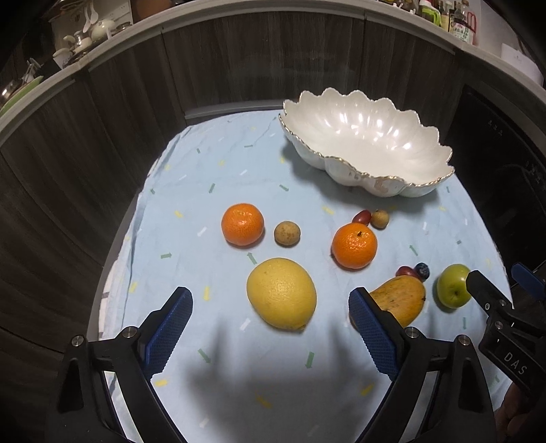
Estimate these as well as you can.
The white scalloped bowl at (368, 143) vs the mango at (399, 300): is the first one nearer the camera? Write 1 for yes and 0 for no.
0
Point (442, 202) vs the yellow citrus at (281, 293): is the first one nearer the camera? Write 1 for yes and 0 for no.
0
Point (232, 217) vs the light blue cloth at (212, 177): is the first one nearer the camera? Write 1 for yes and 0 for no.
1
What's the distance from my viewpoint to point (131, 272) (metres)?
approximately 0.207 m
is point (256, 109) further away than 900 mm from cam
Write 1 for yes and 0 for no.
0
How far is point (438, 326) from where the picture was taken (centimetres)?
approximately 15.2 cm
